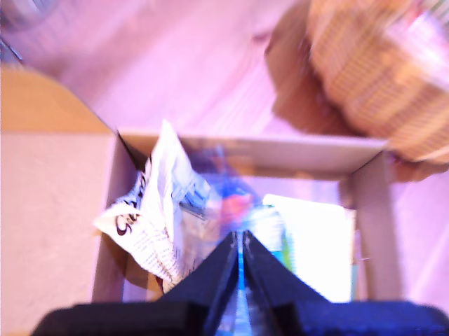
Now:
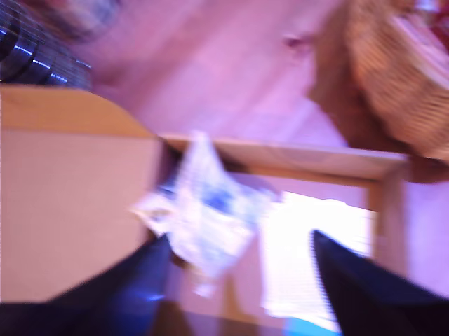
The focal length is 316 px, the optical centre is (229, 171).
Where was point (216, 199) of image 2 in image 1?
[188, 201]
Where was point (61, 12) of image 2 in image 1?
out of view
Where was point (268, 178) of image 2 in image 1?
[240, 178]
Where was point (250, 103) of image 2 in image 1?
[215, 99]
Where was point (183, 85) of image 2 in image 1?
[138, 79]
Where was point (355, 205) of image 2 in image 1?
[333, 203]
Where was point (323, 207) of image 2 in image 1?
[301, 206]
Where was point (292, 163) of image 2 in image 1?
[268, 159]
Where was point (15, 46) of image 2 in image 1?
out of view
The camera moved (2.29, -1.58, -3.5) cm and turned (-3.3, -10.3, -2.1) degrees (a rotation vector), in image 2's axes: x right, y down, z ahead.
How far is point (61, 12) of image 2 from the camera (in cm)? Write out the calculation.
Same point in image 1: out of view, so can't triangulate
Depth by eye ≈ 33.8 cm
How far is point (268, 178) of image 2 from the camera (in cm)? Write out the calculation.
Same point in image 1: (240, 178)
Lens distortion: small
With the camera's turn undone = (240, 178) rotated by (3.3, 10.3, 2.1) degrees = (298, 161)
Disparity in x = 298 − 268 = 30 px
Pixels from centre = 298 − 229 = 69 px
Depth = (focal length × move right − pixels from centre × move ahead) / disparity = (316 × 2.29 − 69 × (-3.5)) / 30 = (723.64 − (-241.5)) / 30 = 965.14 / 30 = 32.2 cm
